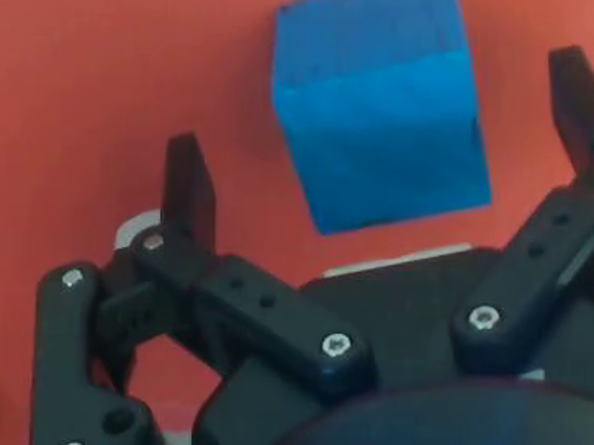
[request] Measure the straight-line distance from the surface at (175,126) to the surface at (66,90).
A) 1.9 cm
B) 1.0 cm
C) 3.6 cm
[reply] C
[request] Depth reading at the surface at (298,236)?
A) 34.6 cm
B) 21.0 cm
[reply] A
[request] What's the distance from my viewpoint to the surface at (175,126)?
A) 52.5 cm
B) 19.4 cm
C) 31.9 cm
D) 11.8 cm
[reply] C
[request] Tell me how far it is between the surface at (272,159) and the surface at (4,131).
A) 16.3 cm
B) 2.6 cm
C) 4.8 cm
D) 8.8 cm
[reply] D
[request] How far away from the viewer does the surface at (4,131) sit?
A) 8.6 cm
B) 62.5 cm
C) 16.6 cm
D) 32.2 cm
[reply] D
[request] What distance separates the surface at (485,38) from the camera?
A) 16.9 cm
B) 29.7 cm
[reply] B
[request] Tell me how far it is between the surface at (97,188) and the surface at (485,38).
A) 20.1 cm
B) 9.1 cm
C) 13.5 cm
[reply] C
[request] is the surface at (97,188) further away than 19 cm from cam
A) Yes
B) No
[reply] A
